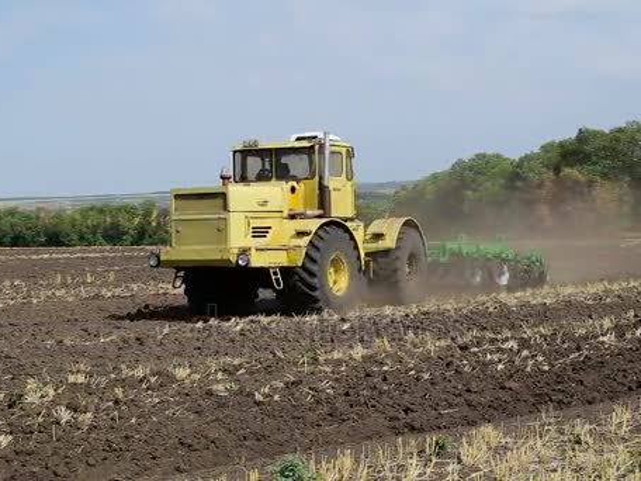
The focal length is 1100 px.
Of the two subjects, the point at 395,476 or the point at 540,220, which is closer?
the point at 395,476

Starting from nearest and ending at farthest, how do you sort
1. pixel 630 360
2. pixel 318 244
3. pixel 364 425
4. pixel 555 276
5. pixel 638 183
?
pixel 364 425, pixel 630 360, pixel 318 244, pixel 555 276, pixel 638 183

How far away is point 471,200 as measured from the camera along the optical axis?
38436mm

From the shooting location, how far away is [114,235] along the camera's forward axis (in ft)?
195

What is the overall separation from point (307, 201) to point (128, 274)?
1280 cm

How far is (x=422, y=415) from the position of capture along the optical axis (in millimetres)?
9690

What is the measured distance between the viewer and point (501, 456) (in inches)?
308

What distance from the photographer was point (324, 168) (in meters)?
16.9

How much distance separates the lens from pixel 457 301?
60.6ft

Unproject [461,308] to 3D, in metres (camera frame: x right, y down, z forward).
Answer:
(2.10, 1.01, 16.31)

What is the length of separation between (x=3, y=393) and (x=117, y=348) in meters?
2.98

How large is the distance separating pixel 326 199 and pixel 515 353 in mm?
5675

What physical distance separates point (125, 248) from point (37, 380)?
3985 centimetres

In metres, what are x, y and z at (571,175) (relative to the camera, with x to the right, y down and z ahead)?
(9.68, -2.52, 42.25)

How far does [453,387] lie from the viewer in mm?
10484

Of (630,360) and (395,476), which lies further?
(630,360)

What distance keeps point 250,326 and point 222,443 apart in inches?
224

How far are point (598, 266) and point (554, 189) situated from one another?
43.9 ft

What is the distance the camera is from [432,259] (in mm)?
21002

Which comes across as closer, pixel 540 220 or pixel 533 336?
pixel 533 336

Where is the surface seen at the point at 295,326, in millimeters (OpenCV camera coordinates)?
(-321, 1127, 14299)

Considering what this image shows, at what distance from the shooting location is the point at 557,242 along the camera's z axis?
36.6 m

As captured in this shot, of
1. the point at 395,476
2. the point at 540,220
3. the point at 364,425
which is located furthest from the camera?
the point at 540,220
